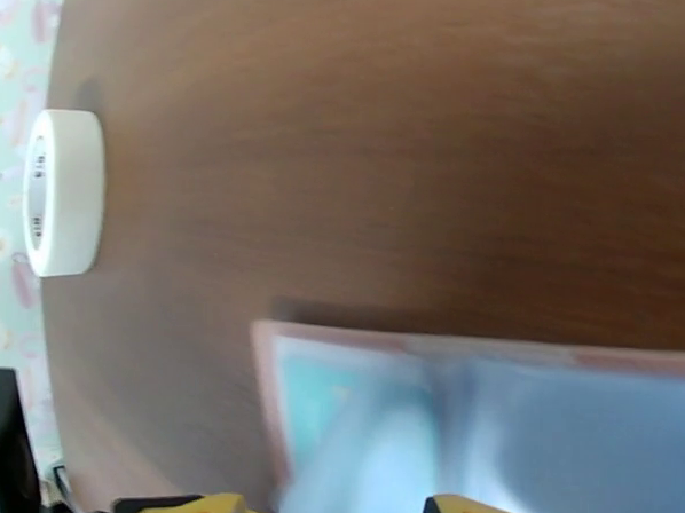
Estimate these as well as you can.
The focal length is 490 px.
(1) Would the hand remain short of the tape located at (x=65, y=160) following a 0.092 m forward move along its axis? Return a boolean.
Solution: true
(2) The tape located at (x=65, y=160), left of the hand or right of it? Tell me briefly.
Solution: Aligning the TCP with the tape located at (x=65, y=160) requires a shift to the left.
